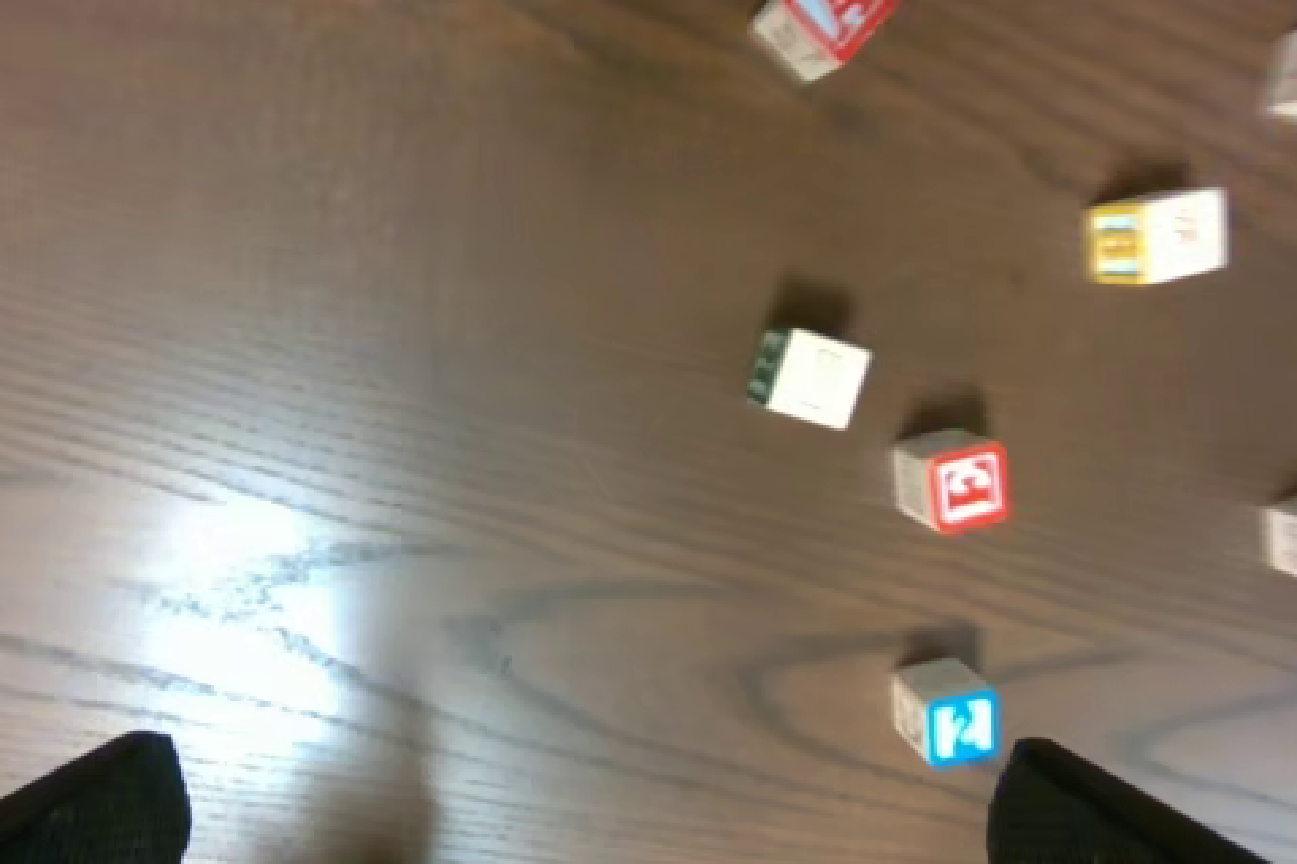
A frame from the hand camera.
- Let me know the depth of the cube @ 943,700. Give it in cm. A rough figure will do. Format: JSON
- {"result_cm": 35}
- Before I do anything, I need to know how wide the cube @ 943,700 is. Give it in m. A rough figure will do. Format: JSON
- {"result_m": 0.04}
